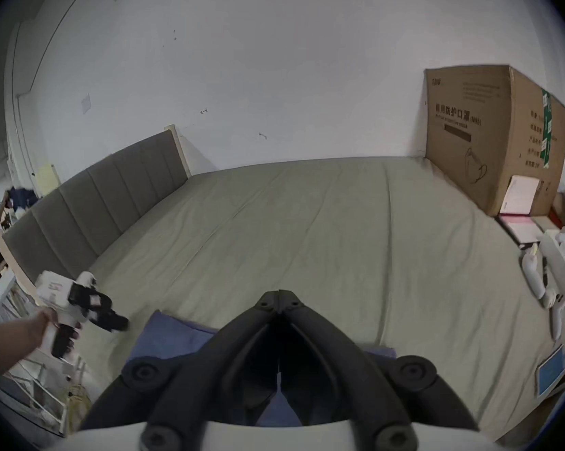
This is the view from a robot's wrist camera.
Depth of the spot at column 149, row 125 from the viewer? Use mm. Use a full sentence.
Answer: The range from the camera to the spot at column 149, row 125 is 1051 mm.
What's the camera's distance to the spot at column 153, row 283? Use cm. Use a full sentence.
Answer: Looking through the camera, the spot at column 153, row 283 is about 43.2 cm away.
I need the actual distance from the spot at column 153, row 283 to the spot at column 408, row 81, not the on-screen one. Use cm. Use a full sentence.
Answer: The straight-line distance between the spot at column 153, row 283 and the spot at column 408, row 81 is 134.1 cm.
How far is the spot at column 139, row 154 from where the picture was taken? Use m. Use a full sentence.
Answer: From the viewpoint of this photo, the spot at column 139, row 154 is 0.793 m away.
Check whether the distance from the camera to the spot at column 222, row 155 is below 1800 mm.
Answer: yes
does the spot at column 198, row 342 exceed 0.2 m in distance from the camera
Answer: yes
